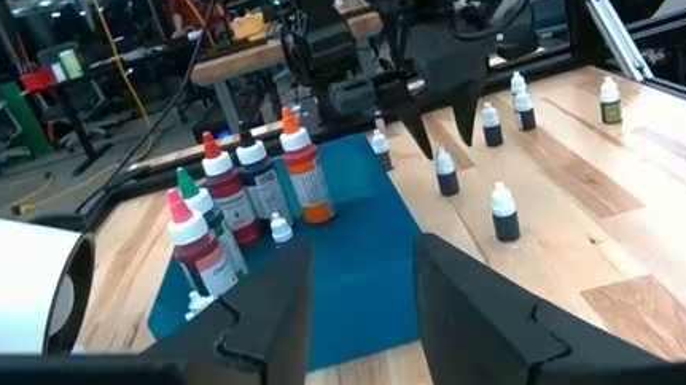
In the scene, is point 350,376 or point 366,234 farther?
point 366,234

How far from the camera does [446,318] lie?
86 mm

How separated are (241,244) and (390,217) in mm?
153

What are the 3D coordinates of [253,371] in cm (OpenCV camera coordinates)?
(-1.0, 2.0, 5.7)

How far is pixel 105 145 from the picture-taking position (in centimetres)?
368.0

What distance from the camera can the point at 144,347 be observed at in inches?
16.77

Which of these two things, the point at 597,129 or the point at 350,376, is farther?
the point at 597,129

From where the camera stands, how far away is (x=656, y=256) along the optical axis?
1.181 ft

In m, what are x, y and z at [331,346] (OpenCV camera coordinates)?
(-0.008, 0.100, 0.340)

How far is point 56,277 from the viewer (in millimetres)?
336

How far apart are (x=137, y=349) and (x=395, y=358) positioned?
0.222 m

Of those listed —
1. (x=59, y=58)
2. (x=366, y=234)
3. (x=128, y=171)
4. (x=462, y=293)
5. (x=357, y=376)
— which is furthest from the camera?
(x=59, y=58)

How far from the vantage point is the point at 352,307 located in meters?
0.326

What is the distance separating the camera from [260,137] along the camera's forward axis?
80.3 cm

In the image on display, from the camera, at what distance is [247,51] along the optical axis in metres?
1.374

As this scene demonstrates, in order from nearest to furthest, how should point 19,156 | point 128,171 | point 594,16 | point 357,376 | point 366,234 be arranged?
1. point 357,376
2. point 366,234
3. point 594,16
4. point 128,171
5. point 19,156

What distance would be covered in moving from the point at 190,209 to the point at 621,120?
1.501 feet

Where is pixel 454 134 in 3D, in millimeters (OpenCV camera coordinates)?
(139, -74, 653)

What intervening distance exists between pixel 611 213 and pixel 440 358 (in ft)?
1.253

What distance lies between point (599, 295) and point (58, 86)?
3806mm

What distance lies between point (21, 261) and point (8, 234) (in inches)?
1.11

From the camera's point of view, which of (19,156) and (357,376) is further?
(19,156)

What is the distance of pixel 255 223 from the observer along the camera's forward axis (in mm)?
518
